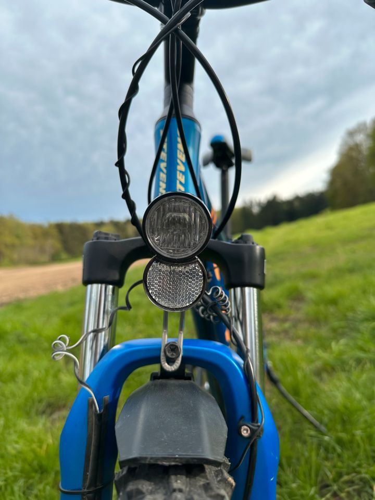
> Estimate the actual length of the chrome headlight housing seen at (175, 250).
Probably 4.0 in.
> Determine the physical width of the headlight lens seen at (177, 226).
Around 2.3 in, I'd say.
> From this photo, how wide is the black fender flap seen at (171, 425)?
It's about 3.5 in across.
